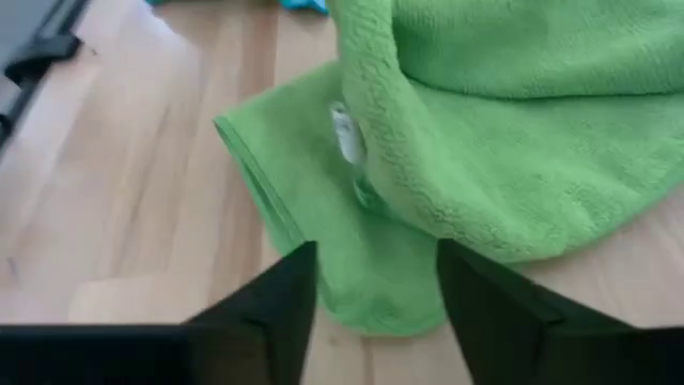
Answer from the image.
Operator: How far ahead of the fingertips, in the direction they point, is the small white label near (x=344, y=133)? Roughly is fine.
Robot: Close to 3 centimeters.
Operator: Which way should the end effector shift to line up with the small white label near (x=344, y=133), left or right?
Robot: Easy: left.
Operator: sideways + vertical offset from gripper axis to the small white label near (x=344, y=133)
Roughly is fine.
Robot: Go 1 centimeter to the left and 3 centimeters up.
